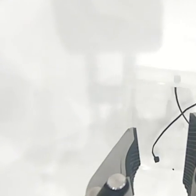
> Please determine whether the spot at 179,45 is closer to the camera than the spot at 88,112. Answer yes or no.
yes
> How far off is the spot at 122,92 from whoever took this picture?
around 16 cm
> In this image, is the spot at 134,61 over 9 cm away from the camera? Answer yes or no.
yes
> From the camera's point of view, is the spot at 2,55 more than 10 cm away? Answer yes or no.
yes
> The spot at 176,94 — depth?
around 15 cm
